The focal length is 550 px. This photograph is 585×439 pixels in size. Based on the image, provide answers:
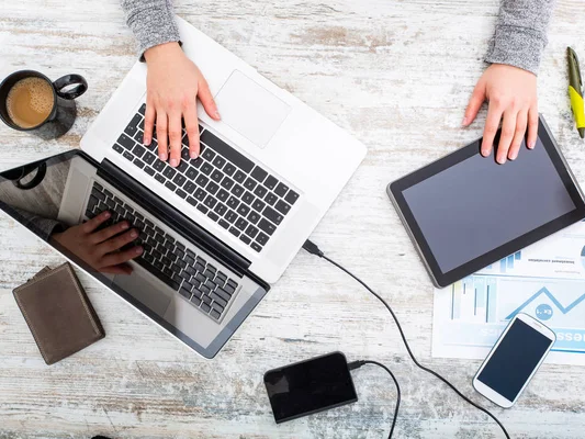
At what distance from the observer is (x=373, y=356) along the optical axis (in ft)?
3.09

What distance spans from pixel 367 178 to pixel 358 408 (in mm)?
398

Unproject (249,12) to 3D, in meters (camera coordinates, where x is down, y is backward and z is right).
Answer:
(-0.36, -0.95, -0.07)

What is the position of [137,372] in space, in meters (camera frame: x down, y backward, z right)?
(0.27, -0.96, -0.27)

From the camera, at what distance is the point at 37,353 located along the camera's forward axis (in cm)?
97

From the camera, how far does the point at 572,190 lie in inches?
34.6

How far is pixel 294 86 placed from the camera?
947 mm

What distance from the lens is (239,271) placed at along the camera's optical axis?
0.88 m

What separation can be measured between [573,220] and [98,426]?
877 millimetres

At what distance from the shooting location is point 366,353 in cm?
94

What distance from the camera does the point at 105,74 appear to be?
3.14 feet

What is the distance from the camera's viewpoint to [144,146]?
0.92 metres

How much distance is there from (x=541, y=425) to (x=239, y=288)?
56 cm

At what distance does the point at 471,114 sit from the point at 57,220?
697 mm

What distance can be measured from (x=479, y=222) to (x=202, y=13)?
59cm

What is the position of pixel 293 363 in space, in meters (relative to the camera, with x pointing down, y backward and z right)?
(0.25, -0.94, 0.00)

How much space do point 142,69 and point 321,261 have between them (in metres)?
0.45

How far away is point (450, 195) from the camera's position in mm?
892
